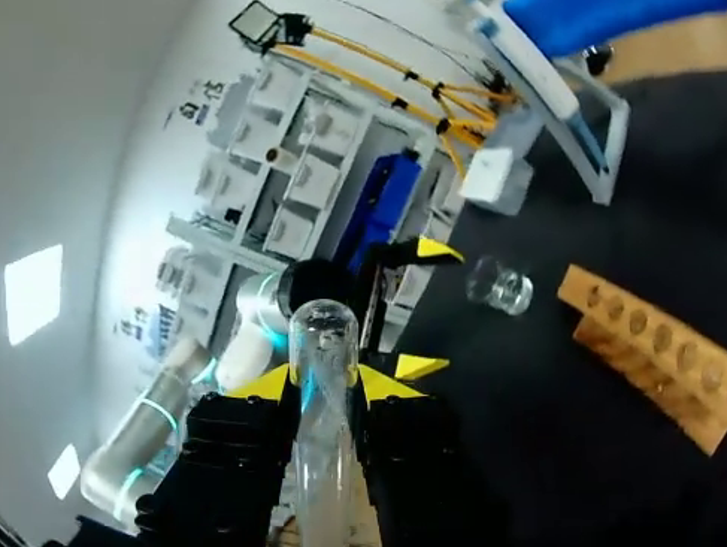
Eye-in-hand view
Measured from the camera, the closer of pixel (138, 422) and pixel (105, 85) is pixel (138, 422).
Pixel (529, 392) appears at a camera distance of 36 cm.
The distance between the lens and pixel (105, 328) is 225 cm.
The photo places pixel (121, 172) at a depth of 189 cm.
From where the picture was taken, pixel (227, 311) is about 231 cm away.
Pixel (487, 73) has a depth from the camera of 212 cm.
